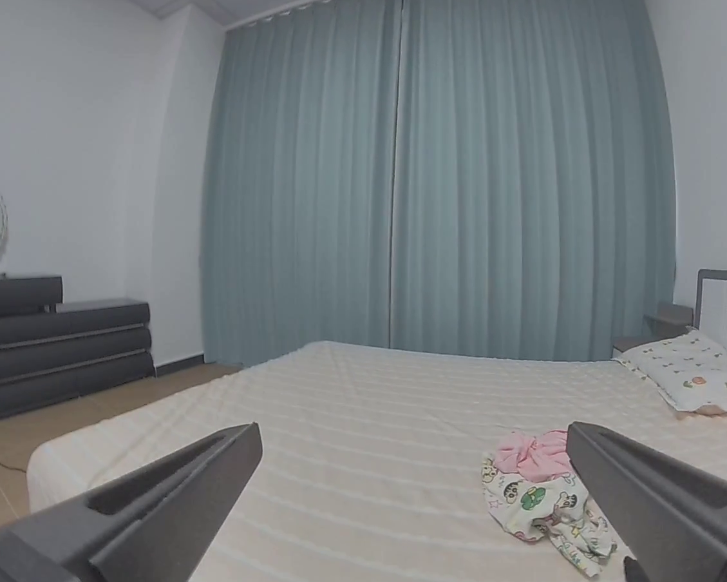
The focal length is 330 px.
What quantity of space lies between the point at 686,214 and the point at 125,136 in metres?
3.798

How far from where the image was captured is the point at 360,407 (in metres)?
1.042

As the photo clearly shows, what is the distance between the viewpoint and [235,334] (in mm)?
2536

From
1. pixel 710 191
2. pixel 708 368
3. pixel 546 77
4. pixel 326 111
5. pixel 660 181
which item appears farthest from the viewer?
pixel 326 111

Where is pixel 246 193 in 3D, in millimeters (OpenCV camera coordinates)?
(-884, -717, 2404)

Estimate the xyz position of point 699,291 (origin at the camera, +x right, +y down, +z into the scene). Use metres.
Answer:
(1.577, 0.033, 1.109)

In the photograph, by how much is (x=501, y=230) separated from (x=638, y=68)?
1378 millimetres

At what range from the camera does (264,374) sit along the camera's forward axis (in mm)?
1328

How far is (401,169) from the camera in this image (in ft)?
6.385

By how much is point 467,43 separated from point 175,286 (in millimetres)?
2664

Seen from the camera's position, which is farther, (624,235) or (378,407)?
(624,235)

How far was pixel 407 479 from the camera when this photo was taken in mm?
663

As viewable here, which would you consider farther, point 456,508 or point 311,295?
point 311,295

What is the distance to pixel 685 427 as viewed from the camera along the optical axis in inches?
25.44

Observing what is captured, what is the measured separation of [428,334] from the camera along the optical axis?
1970 mm

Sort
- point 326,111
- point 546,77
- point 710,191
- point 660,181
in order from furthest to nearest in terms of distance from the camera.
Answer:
1. point 326,111
2. point 546,77
3. point 660,181
4. point 710,191

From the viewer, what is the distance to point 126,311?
209.2cm

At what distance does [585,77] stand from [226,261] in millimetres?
2771

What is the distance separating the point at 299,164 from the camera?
2216 millimetres

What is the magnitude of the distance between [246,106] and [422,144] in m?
1.493

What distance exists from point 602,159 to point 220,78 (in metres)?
2.980

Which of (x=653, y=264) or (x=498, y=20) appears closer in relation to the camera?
(x=653, y=264)

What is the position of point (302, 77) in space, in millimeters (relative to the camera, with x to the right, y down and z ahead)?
(-486, -1540, 2169)
